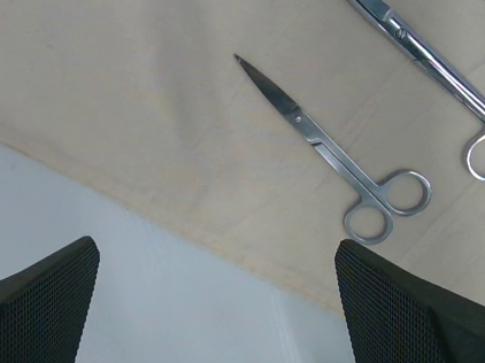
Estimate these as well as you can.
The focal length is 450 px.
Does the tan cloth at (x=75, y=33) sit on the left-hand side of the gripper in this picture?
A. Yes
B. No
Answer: A
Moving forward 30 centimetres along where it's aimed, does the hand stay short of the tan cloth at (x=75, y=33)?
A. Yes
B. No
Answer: B
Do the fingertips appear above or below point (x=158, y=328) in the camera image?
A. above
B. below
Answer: A
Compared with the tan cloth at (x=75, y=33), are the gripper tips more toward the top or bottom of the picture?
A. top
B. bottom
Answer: B
